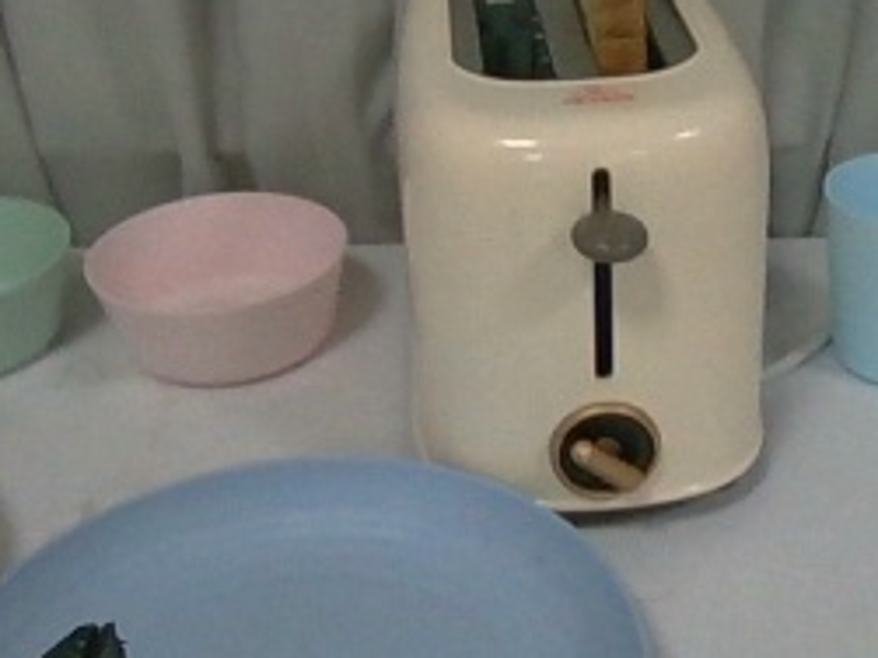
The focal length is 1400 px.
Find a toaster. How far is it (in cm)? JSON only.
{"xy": [585, 215], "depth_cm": 45.4}
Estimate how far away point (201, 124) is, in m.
0.673
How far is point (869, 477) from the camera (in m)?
0.550
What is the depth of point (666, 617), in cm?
48.2
